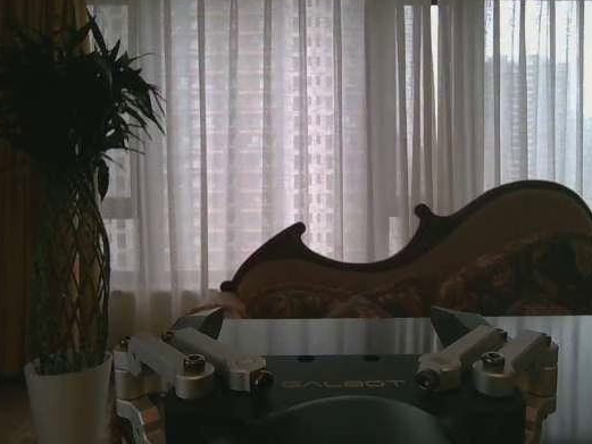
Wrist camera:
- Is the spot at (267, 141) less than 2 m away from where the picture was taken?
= No.
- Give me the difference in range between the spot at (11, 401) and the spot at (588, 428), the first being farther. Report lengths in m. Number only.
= 1.86
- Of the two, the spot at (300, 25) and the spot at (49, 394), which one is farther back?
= spot at (300, 25)
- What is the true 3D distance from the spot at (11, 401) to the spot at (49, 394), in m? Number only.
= 0.74
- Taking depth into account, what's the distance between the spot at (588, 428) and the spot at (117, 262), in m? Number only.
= 2.53
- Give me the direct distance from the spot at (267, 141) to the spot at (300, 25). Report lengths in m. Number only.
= 0.68
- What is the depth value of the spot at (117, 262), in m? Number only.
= 2.56
